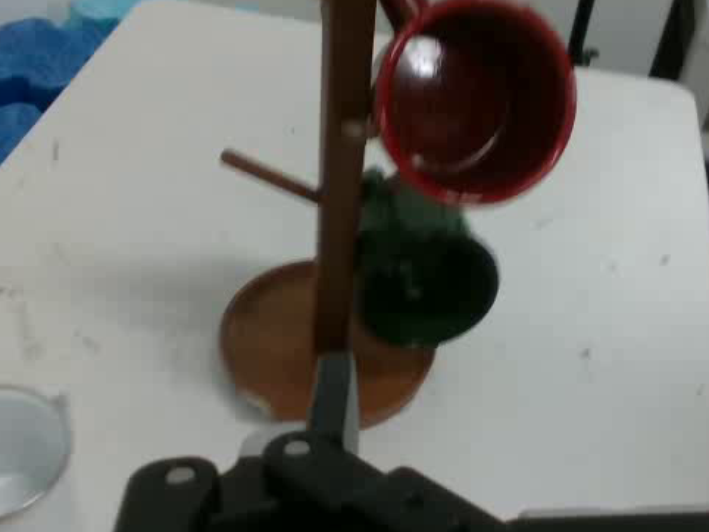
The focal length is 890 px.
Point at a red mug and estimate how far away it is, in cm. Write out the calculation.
Location: (477, 85)
Edges: (376, 80), (573, 86)
Size in pixels = √((573 − 376)² + (86 − 80)²) = 197 px
Real size ≈ 9.3 cm
Distance = focal length × real size / size in pixels = 890 × 9.3 / 197 = 42.0 cm
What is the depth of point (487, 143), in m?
0.47
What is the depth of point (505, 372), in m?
0.63
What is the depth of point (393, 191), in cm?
51.5
